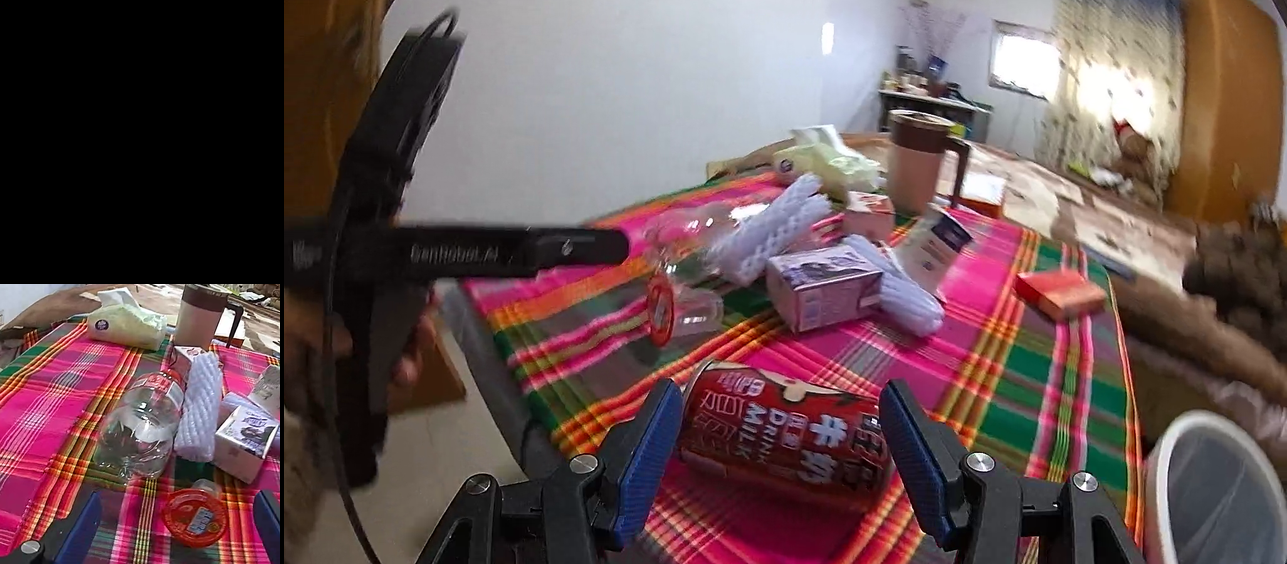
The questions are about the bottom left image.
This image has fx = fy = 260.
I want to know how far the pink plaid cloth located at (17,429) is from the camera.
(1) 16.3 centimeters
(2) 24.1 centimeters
(2) 24.1 centimeters
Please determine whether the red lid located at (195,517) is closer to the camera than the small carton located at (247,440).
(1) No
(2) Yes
(2) Yes
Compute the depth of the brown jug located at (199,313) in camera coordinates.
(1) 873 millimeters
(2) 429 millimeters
(2) 429 millimeters
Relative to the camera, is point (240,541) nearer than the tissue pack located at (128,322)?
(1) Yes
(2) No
(1) Yes
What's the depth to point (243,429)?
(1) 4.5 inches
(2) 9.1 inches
(2) 9.1 inches
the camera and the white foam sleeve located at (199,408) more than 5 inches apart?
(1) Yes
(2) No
(1) Yes
